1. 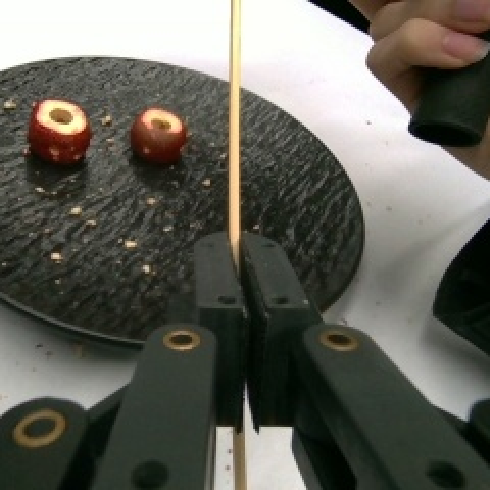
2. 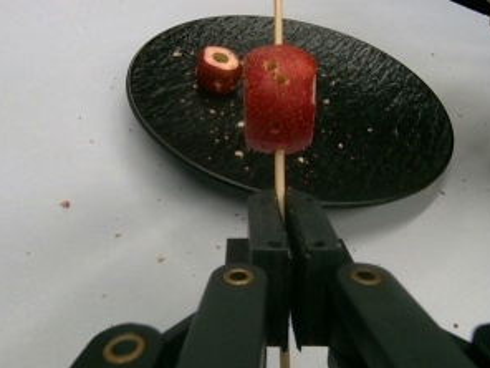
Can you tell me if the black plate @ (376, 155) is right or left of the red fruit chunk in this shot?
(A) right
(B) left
(A) right
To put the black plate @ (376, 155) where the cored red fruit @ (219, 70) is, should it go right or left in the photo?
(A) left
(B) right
(A) left
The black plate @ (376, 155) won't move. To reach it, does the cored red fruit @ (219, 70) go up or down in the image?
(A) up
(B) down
(B) down
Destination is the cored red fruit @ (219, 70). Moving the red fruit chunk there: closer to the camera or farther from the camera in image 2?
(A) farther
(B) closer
(A) farther
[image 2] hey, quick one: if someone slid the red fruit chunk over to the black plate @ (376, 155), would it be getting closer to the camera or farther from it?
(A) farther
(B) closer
(A) farther
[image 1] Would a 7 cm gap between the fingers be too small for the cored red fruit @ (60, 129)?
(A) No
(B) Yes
(A) No
